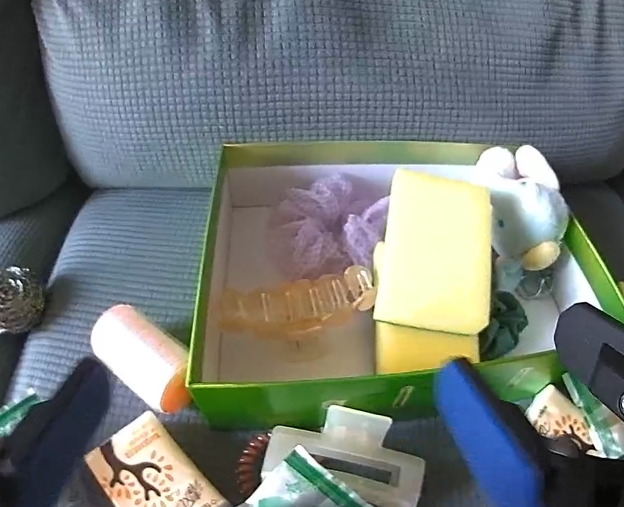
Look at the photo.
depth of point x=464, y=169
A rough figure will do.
About 34 cm
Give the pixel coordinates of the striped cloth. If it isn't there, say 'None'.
None
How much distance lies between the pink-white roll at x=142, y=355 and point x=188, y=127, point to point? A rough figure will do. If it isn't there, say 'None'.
About 18 cm
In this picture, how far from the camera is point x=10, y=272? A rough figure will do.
About 27 cm
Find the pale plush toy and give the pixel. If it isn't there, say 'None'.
x=527, y=209
